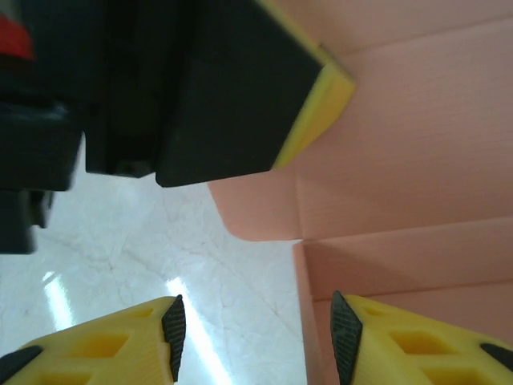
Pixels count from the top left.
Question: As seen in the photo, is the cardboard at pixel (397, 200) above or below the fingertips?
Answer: The cardboard at pixel (397, 200) appears above the fingertips in the photo.

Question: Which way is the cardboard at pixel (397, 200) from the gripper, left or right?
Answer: To line up with the cardboard at pixel (397, 200), the gripper must shift right.

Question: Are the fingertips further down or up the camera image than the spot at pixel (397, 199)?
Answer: The fingertips are further down in the camera image.

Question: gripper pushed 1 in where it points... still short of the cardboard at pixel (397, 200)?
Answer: yes

